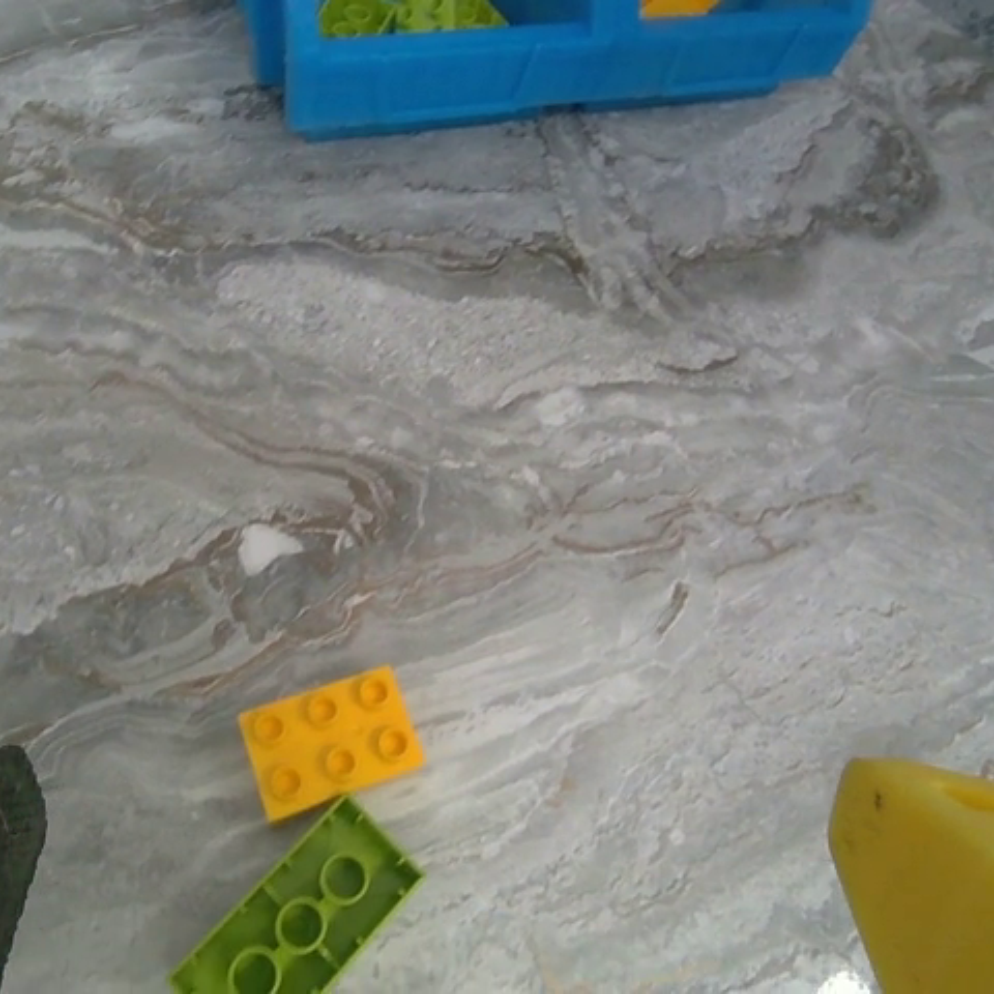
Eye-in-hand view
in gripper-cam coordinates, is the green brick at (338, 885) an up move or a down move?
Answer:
Down.
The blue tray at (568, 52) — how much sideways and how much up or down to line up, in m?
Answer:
Right 0.064 m and up 0.097 m.
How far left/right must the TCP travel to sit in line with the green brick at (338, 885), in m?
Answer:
Left 0.024 m.
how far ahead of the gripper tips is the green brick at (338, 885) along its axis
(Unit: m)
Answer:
0.085 m.
